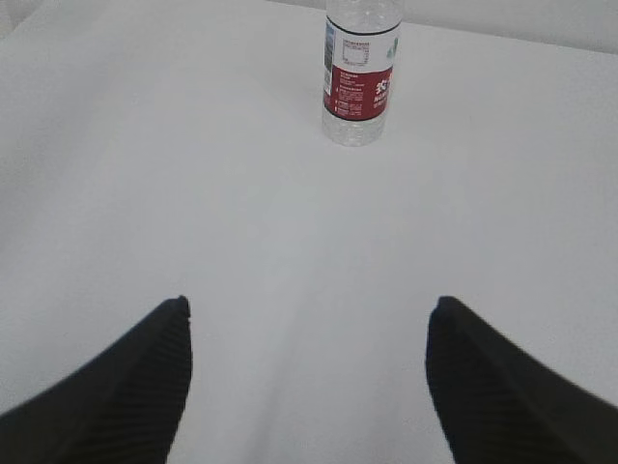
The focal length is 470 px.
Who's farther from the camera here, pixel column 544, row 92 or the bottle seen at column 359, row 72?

Pixel column 544, row 92.

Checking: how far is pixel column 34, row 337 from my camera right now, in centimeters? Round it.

Approximately 35 cm.

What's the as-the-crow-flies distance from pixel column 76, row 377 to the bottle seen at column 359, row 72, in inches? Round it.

Approximately 15 in.

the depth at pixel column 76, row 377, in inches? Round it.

3 in, roughly.

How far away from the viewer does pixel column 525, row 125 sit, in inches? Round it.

About 19 in from the camera.

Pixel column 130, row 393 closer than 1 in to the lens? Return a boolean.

false

